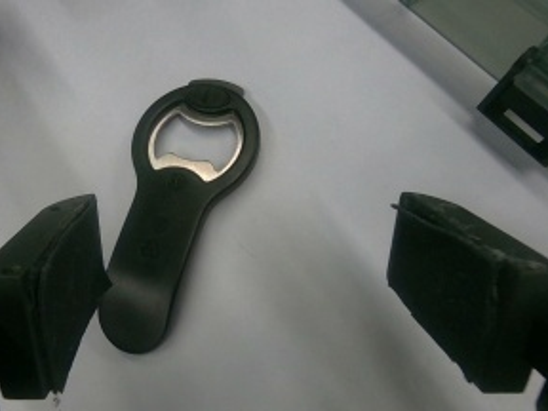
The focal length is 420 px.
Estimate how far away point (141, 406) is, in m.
0.135
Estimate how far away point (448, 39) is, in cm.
14.0
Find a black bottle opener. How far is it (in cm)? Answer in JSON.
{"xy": [181, 185], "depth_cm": 14.0}
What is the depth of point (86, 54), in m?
0.176
